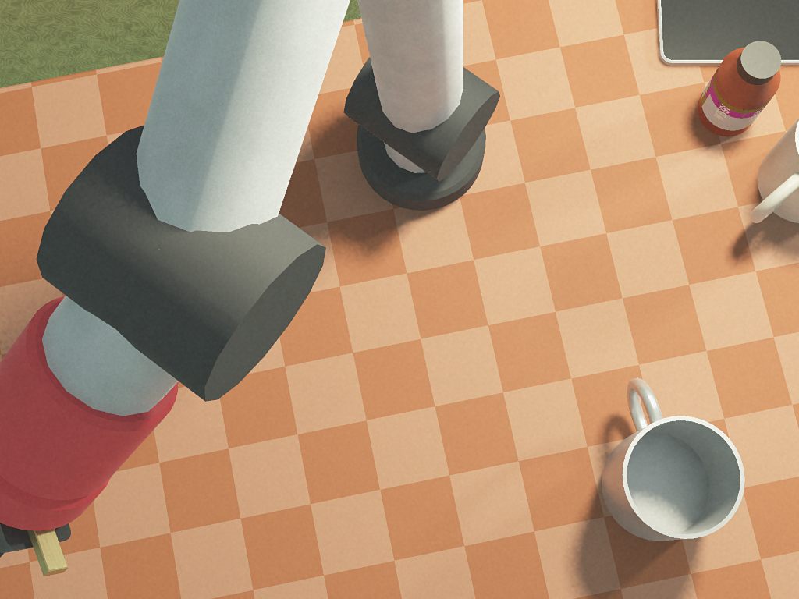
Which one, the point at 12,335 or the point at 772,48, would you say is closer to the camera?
the point at 772,48

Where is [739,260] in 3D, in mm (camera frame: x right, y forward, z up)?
(274, 980, 32)

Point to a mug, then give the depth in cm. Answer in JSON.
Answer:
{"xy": [782, 176], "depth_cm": 93.7}

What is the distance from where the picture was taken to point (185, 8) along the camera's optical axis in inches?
17.49

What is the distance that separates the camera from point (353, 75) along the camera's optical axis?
3.334 ft

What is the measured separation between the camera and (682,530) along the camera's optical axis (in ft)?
3.055

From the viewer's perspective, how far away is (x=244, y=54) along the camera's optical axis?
0.435 metres

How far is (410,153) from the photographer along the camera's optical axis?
0.881 m

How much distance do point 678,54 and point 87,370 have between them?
2.178ft

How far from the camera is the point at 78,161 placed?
1.002m

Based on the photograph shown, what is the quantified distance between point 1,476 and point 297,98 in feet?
0.745

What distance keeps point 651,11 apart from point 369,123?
296 mm

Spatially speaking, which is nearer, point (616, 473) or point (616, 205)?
point (616, 473)

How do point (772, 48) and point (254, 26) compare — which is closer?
point (254, 26)

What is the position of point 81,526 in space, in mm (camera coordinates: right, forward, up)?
(-246, 940, -176)

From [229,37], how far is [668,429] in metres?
0.581

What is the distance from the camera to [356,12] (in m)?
1.799

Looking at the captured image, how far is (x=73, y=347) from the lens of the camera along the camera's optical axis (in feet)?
1.649
